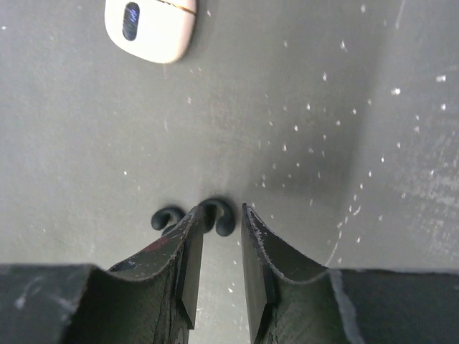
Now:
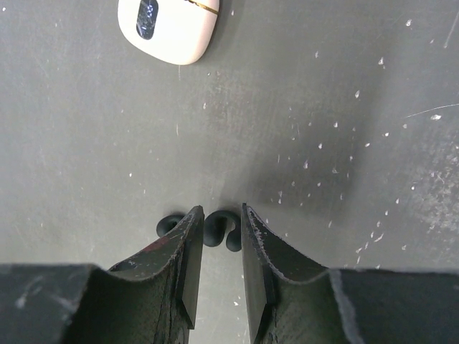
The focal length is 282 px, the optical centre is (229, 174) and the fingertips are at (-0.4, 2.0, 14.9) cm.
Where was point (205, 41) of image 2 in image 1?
[185, 40]
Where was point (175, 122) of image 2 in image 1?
[163, 119]
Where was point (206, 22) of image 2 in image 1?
[185, 23]
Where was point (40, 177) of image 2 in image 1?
[41, 183]
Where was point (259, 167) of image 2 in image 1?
[243, 154]
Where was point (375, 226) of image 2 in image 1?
[352, 199]
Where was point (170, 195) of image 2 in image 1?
[162, 189]
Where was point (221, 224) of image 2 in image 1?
[211, 211]
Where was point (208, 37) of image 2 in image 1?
[188, 36]
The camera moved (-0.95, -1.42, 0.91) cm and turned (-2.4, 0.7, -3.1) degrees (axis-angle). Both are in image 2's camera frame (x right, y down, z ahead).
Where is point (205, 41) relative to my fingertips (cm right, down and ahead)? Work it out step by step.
In image 1: (185, 40)
Lens distortion: small
Corrected for the turn = (185, 40) rotated by (2.4, -0.7, 3.1) degrees = (188, 23)
Disparity in y = 23 - 41 = -18 px
Pixels from centre = 23 - 174 = -151 px
Depth = (focal length · move down - pixels from centre · move ahead) / disparity = (282 · (-1.42) - (-151) · 0.91) / (-18) = (-400.44 - (-137.41)) / (-18) = -263.03 / (-18) = 14.6 cm
Right of the camera = (x - centre x) · depth / focal length = (205 - 229) · 14.6 / 282 = -1.2 cm
Down from the camera = (y - centre y) · depth / focal length = (41 - 174) · 14.6 / 282 = -6.9 cm
From the fingertips = (right, down, depth) - fingertips = (-1.2, -6.9, 14.6) - (-0.4, 2.0, 14.9) = (-0.8, -8.9, -0.3) cm
Would the fingertips close on that exact spot? no
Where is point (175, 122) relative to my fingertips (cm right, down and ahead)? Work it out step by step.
In image 1: (163, 119)
Lens distortion: small
Corrected for the turn = (163, 119) rotated by (2.4, -0.7, 3.1) degrees = (162, 103)
Disparity in y = 103 - 122 = -19 px
Pixels from centre = 103 - 174 = -71 px
Depth = (focal length · move down - pixels from centre · move ahead) / disparity = (282 · (-1.42) - (-71) · 0.91) / (-19) = (-400.44 - (-64.61)) / (-19) = -335.83 / (-19) = 17.7 cm
Right of the camera = (x - centre x) · depth / focal length = (175 - 229) · 17.7 / 282 = -3.4 cm
Down from the camera = (y - centre y) · depth / focal length = (122 - 174) · 17.7 / 282 = -3.3 cm
From the fingertips = (right, down, depth) - fingertips = (-3.4, -3.3, 17.7) - (-0.4, 2.0, 14.9) = (-3.0, -5.3, 2.8) cm
Would the fingertips close on that exact spot? no
